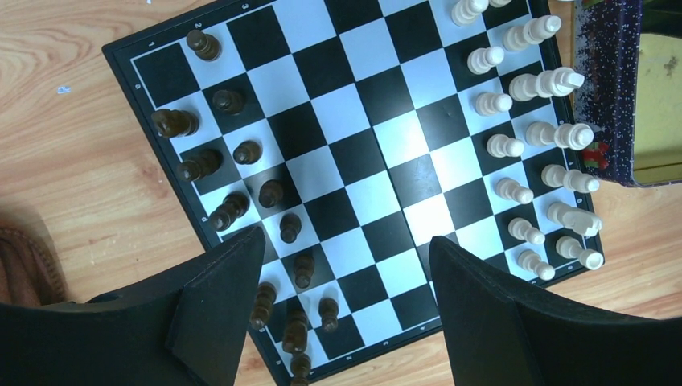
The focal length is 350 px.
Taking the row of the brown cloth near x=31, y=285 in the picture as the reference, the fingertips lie above it.
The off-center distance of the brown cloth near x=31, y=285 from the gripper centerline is 22.3 centimeters left.
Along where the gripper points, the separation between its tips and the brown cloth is 2.2 centimeters.
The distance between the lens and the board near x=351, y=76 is 23.1 centimeters.
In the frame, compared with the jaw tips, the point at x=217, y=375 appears lower.
